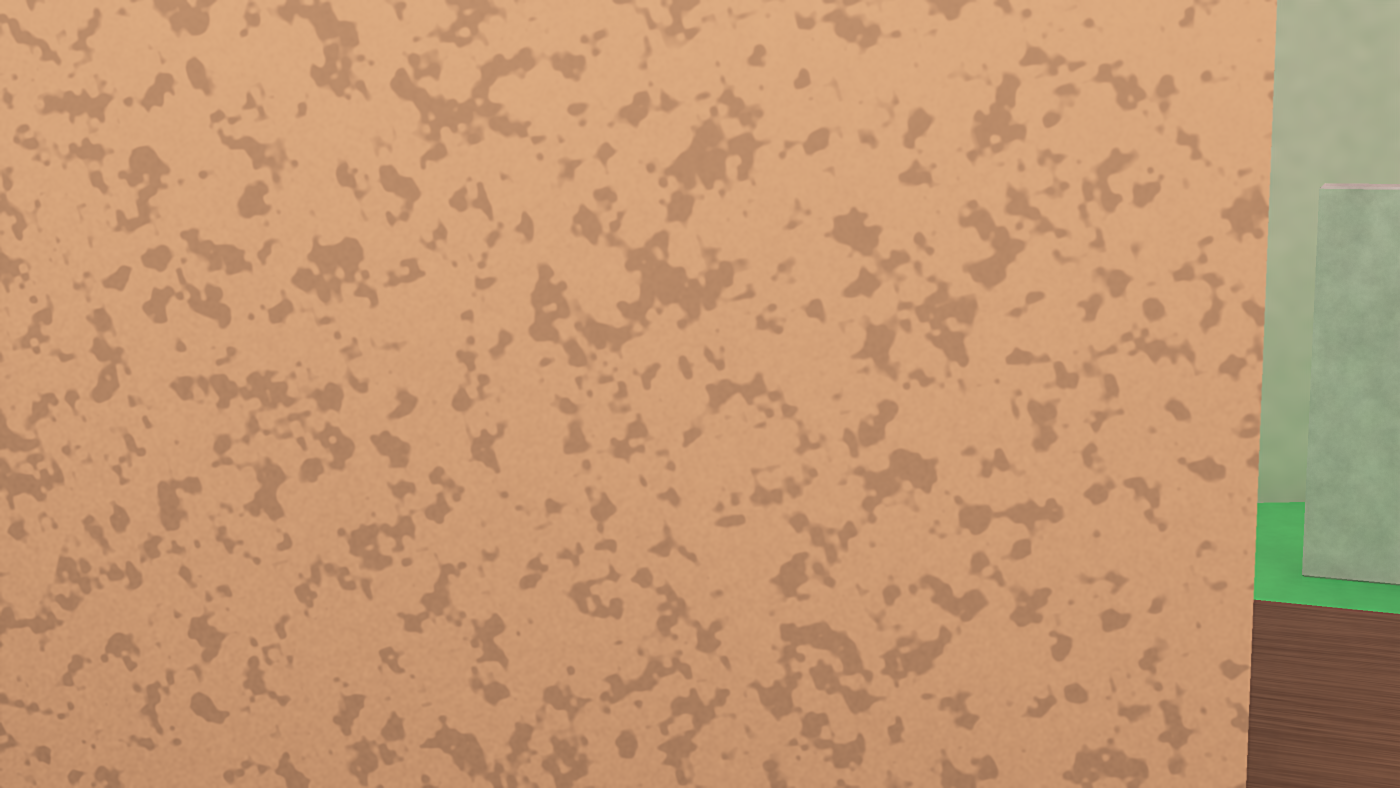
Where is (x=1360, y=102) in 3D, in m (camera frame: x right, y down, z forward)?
(1.328, -0.586, 3.652)

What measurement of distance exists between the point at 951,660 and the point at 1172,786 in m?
0.022

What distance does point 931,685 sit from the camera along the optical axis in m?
0.158

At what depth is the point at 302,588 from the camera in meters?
0.168

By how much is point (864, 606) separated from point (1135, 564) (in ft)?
0.076

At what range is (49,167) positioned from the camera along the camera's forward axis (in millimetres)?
165

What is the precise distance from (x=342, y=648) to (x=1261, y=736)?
1.260 ft

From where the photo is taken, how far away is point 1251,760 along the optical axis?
1.578 ft

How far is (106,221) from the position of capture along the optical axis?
0.165 meters

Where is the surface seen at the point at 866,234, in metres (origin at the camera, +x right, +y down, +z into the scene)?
(0.014, -0.013, 0.152)

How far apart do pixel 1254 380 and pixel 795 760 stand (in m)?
0.052

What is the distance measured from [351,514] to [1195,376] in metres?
0.075

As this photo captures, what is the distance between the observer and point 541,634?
16.4 cm

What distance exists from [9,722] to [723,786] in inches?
2.79

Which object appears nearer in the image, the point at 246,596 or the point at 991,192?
the point at 991,192

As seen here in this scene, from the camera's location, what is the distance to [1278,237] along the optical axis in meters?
3.705

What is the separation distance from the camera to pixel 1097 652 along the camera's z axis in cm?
15.5

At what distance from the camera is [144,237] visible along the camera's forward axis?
165mm

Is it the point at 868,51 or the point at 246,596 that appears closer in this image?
the point at 868,51

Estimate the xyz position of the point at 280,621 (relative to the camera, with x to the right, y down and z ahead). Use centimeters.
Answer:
(-3.9, 2.1, 16.9)
